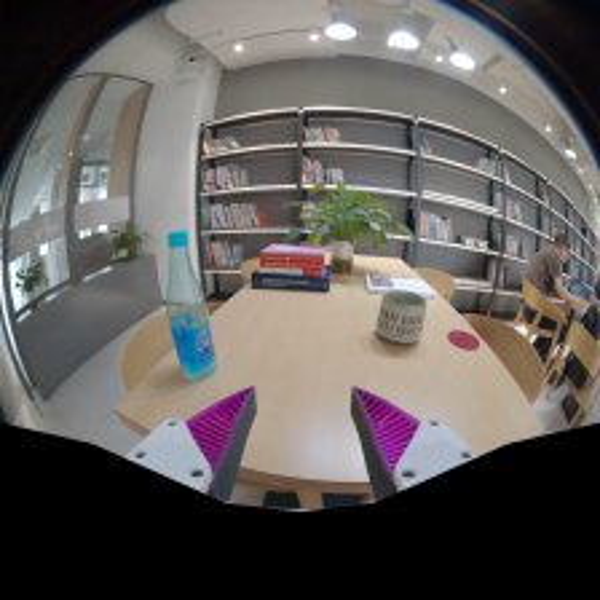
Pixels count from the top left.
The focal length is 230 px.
> Along the optical axis, what's the offset from the spot at pixel (167, 405) to the spot at pixel (215, 261) in feet? Tell me briefly.
By about 7.2 ft.
> What's the distance from my viewpoint to the spot at pixel (416, 237) in feet? Tell me briefly.
Maybe 6.2 ft.
> Hey, which is nearer the camera, the spot at pixel (445, 199) or the spot at pixel (137, 301)? Answer in a sentence.
The spot at pixel (445, 199) is nearer the lens.
> Give me the depth of the spot at pixel (445, 172). [feet] Tell me briefly.
Depth: 6.0 ft.
> For this image, determine the depth of the spot at pixel (119, 183). [feet] Tell me briefly.
6.0 ft from the camera.
